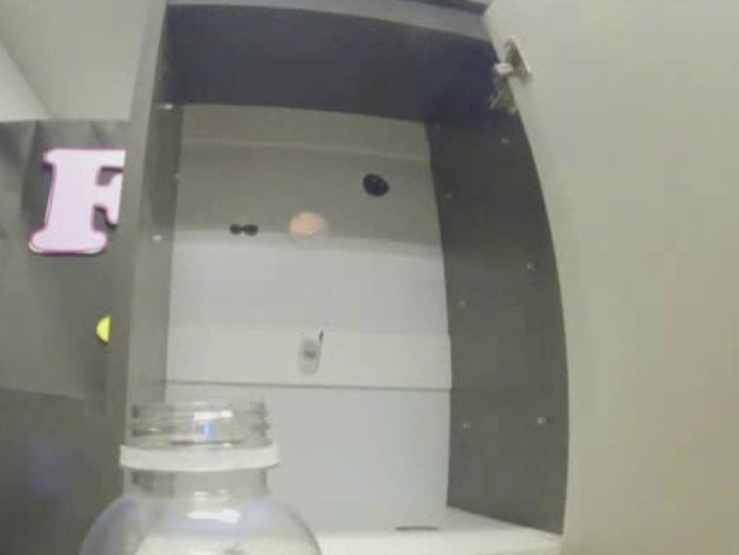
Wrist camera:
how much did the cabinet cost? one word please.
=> unknown
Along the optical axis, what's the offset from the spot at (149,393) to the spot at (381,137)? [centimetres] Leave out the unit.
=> 40.8
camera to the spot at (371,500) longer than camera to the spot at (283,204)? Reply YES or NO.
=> NO
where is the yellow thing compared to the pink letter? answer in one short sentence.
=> the yellow thing is below the pink letter.
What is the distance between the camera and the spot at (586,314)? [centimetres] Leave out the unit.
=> 44.2
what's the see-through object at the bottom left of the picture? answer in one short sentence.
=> it's a clear bottle with no cap on.
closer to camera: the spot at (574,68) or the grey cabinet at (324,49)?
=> spot at (574,68)
